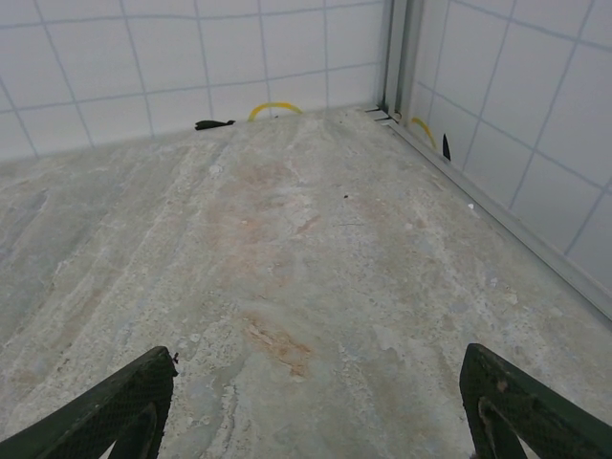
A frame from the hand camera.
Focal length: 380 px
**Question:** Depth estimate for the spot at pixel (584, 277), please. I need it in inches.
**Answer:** Its depth is about 11.0 inches.

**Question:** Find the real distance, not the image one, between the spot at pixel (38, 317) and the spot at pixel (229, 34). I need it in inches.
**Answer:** Straight line: 13.5 inches.

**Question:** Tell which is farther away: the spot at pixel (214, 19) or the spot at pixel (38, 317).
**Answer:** The spot at pixel (214, 19) is further away.

